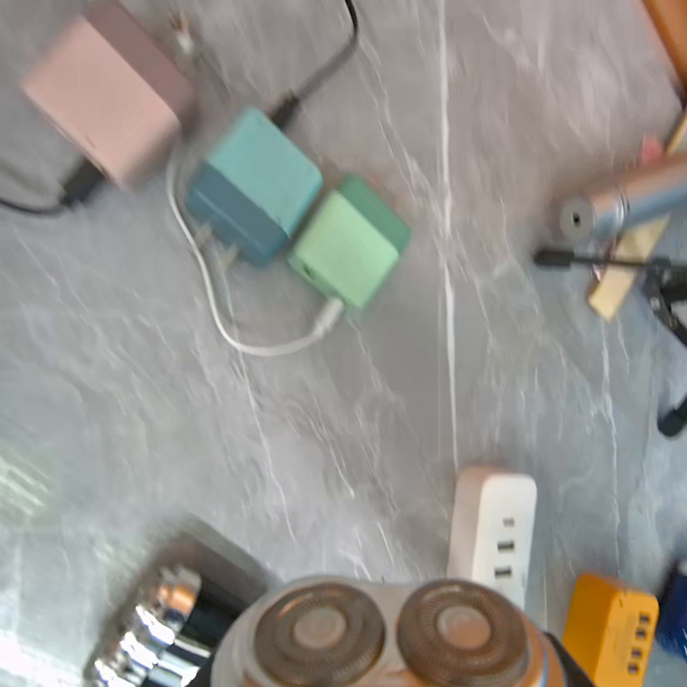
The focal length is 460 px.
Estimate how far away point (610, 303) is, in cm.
30.8
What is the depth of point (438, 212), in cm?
25.6
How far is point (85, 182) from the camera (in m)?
0.17
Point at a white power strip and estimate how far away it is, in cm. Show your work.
Position in the image: (493, 524)
Edge pixels: (450, 531), (531, 541)
Size in the image = sqrt((531 - 450)**2 + (541 - 531)**2) = 82 px
True size ~ 4.7 cm
Depth = focal length * true size / size in the image = 460 * 4.7 / 82 = 26.4 cm
